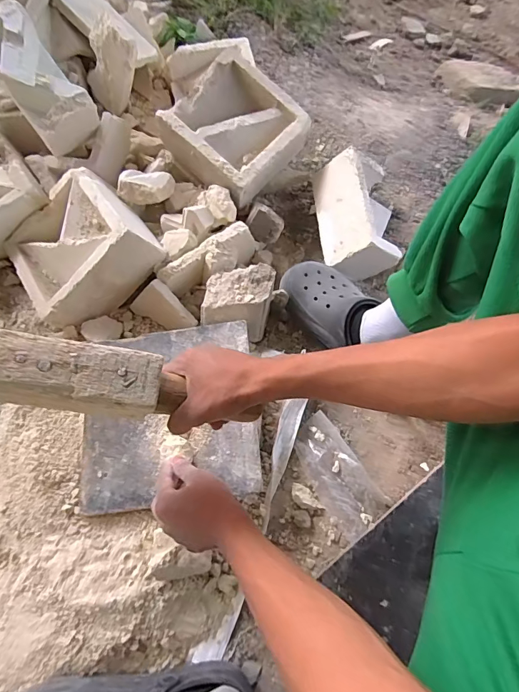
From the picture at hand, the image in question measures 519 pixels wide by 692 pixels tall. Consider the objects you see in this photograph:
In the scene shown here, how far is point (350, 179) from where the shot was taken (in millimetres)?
680

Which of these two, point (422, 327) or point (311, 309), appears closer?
point (422, 327)

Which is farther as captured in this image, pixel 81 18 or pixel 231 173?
pixel 81 18

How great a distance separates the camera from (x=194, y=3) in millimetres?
969

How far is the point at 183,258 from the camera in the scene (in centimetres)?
65.9

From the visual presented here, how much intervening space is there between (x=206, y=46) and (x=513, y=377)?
0.858 m

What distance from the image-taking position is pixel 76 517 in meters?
0.545

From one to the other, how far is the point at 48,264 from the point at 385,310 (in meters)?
0.546

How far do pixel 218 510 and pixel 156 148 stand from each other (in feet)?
2.263

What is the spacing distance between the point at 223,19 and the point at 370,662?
1.204 metres

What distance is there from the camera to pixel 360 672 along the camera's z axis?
266 millimetres

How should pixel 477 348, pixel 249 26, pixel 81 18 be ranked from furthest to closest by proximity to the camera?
pixel 249 26
pixel 81 18
pixel 477 348

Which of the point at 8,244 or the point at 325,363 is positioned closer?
the point at 325,363

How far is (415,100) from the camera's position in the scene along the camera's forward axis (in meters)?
0.992

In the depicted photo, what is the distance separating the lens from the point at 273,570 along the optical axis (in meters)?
0.349

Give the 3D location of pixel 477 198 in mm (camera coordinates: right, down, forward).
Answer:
(186, -126, 335)

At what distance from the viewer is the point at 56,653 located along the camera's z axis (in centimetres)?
48.5

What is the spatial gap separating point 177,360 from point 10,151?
1.900 feet

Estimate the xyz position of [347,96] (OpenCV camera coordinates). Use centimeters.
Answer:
(20.3, -57.5, 90.6)

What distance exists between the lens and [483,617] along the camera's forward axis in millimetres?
294

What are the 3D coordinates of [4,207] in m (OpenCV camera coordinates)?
(-0.411, -0.225, 0.659)

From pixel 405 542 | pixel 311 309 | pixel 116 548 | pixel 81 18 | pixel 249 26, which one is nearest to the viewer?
pixel 405 542

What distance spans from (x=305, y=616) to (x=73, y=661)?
347 mm
